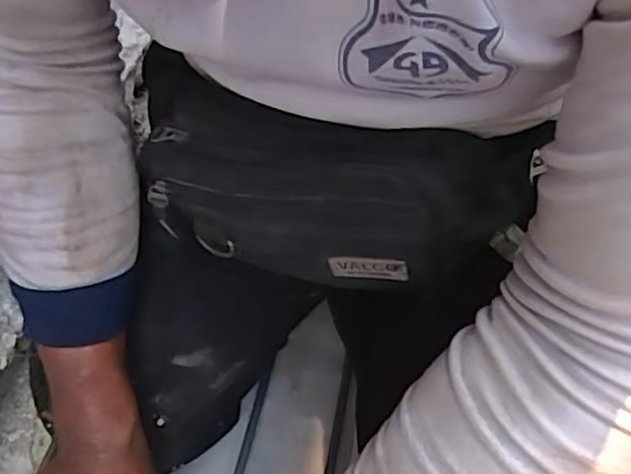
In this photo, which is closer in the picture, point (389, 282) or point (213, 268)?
point (389, 282)

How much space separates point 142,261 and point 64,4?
0.181 metres

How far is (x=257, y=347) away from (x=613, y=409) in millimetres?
295

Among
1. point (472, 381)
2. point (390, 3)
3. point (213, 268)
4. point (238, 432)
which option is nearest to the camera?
point (390, 3)

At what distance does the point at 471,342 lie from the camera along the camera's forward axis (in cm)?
28.0

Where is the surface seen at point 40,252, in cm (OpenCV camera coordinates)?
(-16.7, 0.9, 38.5)

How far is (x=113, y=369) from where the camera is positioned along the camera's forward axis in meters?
0.416

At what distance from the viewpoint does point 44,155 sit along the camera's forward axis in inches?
14.69

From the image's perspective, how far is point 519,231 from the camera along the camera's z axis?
379mm

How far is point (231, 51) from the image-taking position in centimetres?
27.2

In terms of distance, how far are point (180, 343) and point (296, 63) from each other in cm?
27.2

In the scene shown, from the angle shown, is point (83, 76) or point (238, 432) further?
point (238, 432)

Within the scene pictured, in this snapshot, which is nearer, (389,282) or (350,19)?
(350,19)

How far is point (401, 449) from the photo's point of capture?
275 mm

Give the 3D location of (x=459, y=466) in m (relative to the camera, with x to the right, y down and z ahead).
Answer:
(0.057, 0.090, 0.249)

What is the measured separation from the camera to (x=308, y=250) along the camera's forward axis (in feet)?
1.217

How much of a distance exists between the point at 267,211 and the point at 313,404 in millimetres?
306

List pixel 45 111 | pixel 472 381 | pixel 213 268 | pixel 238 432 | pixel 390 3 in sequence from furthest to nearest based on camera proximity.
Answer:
1. pixel 238 432
2. pixel 213 268
3. pixel 45 111
4. pixel 472 381
5. pixel 390 3

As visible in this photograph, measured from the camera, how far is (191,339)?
18.44 inches

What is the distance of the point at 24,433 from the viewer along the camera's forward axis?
0.582 m

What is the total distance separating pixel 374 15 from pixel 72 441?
33.9cm

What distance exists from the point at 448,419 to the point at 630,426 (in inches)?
2.74

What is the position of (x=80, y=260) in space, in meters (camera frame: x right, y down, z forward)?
(-0.146, 0.014, 0.395)
